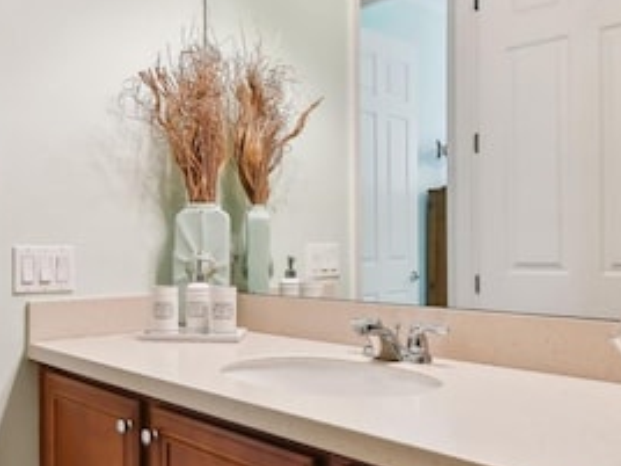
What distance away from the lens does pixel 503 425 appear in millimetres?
883

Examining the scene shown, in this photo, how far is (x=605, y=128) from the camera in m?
1.26

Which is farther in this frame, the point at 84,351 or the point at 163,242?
the point at 163,242

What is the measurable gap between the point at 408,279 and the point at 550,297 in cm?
31

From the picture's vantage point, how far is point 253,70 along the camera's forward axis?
183 cm

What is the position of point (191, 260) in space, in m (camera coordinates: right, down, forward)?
(-0.33, 0.07, 1.76)

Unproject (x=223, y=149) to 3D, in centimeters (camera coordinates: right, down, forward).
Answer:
(-24, -22, 176)

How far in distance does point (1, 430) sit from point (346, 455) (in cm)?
95

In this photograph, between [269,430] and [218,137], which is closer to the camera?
[269,430]

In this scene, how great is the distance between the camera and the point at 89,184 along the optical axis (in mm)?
1603

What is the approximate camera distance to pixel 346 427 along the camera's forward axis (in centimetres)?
85

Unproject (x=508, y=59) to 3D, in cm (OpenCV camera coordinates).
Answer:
(37, -34, 139)

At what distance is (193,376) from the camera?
1129 mm

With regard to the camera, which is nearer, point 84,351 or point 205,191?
point 84,351

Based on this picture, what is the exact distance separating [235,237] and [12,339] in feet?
2.24

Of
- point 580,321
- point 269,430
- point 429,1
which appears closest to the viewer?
point 269,430

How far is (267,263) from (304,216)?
0.16m

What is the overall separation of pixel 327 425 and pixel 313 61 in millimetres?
1129

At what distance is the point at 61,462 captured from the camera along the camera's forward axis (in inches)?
55.1

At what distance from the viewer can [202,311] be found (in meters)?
1.62

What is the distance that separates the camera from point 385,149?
5.27 feet

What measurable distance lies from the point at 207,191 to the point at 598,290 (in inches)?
36.7

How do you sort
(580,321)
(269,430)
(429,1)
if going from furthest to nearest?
(429,1) → (580,321) → (269,430)
